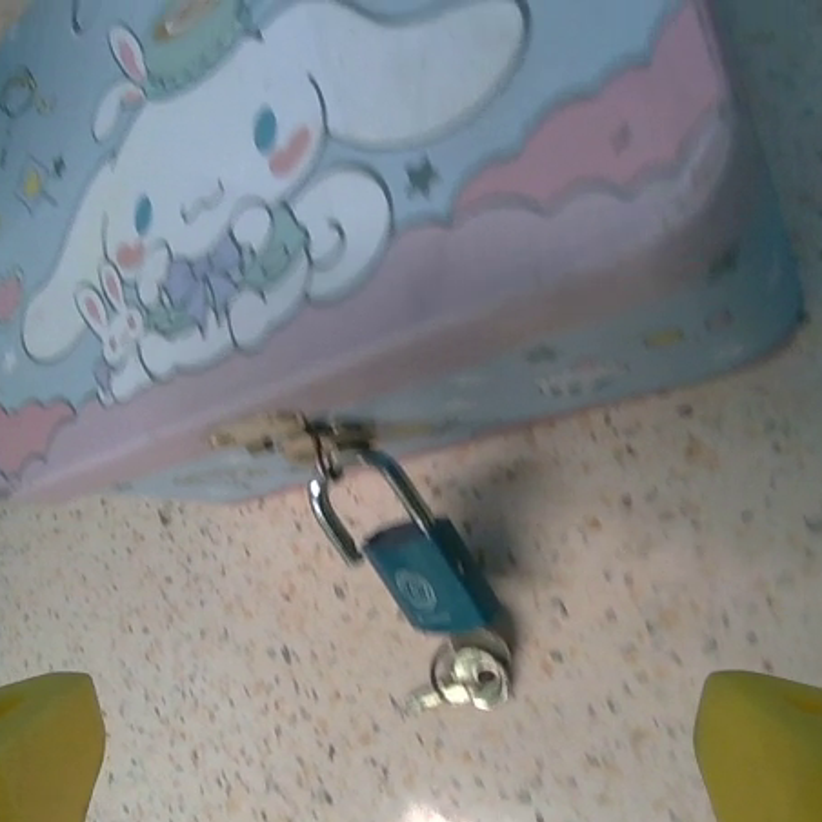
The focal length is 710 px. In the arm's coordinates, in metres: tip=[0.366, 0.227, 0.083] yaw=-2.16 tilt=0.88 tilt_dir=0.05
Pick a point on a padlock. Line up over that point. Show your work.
Padlock: pixel (422, 559)
Spot straight below the gripper: (597, 663)
Offset right in the picture ≈ -0.027 m
Offset up in the picture ≈ 0.022 m
Picture right, in the arm's axes = (cos(yaw), sin(yaw)) = (cos(-2.16), sin(-2.16)) = (-0.556, -0.831)
Picture up, in the arm's axes = (-sin(yaw), cos(yaw)) = (0.831, -0.556)
Move = offset right × picture right + offset up × picture up = -0.027 × (-0.556, -0.831) + 0.022 × (0.831, -0.556) = (0.033, 0.010) m
Goal = tip + move = (0.366, 0.227) + (0.033, 0.010) = (0.399, 0.237) m
Distance to move = √(0.033² + 0.010²) = 0.034 m
Lined up before moving (within 0.02 m)? 0.034 ≥ 0.02, so no
